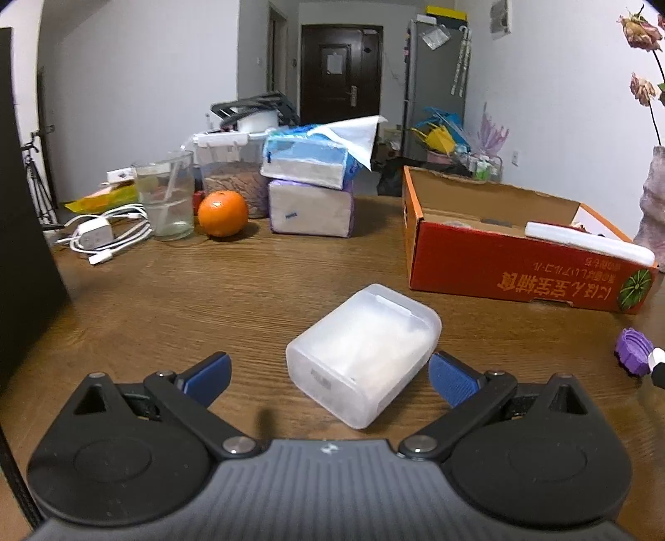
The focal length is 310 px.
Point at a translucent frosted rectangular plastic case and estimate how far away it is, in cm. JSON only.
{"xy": [365, 358], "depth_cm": 16.7}
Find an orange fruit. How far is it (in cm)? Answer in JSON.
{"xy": [222, 212], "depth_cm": 35.6}
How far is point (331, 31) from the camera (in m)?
3.481
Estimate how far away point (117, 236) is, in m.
0.387
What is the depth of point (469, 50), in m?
2.087
